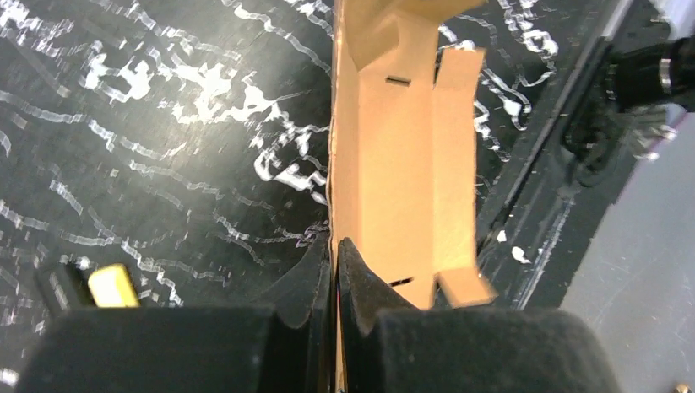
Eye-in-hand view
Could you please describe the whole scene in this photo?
A dark gripper reaches in from the bottom of the view, with a piece of brown cardboard with folds and flaps in front of it. Behind it is a shiny black surface with white, marble-like veins. A small yellow and black item sits at the lower left, and a grey area is visible on the right.
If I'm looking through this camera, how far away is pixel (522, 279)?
39.9 cm
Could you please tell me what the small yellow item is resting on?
The small yellow item is on the black surface with white veins.
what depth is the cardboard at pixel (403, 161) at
33.5 cm
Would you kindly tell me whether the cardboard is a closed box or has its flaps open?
Its flaps are open
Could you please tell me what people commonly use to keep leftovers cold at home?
A refrigerator
